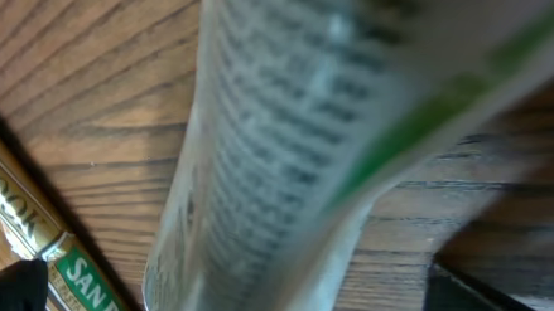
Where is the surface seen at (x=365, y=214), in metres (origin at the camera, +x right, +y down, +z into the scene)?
(0.021, 0.014, 0.100)

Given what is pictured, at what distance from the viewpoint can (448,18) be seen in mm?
65

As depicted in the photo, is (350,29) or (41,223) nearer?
(350,29)

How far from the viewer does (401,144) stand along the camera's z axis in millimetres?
81

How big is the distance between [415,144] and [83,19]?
8.8cm

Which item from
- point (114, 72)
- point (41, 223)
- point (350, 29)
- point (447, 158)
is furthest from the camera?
point (41, 223)

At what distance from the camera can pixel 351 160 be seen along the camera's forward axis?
3.15 inches

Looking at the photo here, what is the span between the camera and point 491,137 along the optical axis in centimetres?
8.0

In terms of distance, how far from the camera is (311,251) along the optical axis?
0.10 m

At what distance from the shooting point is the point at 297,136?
0.244 ft

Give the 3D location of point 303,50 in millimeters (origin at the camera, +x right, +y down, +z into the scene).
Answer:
(4, -17, 67)

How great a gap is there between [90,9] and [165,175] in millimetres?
52

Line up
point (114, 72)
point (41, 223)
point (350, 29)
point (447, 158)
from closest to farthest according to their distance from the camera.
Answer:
point (350, 29) → point (447, 158) → point (114, 72) → point (41, 223)

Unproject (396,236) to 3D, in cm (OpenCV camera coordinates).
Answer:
(2.8, 1.9, 10.2)

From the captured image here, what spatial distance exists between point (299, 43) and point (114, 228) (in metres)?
0.12

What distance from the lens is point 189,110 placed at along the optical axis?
0.346ft

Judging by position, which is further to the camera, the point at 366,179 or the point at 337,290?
the point at 337,290

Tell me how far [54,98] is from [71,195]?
0.146 feet

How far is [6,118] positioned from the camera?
143 millimetres

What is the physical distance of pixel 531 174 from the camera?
0.08m

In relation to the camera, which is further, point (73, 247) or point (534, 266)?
point (73, 247)
